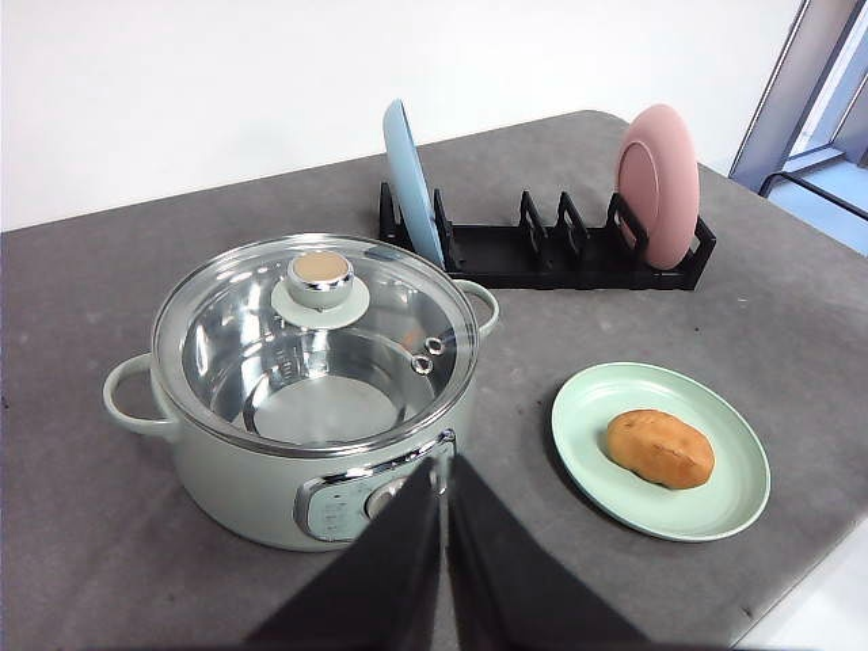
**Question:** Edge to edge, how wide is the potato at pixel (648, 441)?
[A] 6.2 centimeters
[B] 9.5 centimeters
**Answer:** A

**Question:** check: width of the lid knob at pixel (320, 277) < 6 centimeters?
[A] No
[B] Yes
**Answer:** B

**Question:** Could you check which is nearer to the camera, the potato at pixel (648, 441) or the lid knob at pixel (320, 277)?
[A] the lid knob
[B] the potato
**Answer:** A

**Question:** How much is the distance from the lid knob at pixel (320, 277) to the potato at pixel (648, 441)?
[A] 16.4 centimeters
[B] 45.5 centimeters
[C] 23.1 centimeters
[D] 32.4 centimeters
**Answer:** D

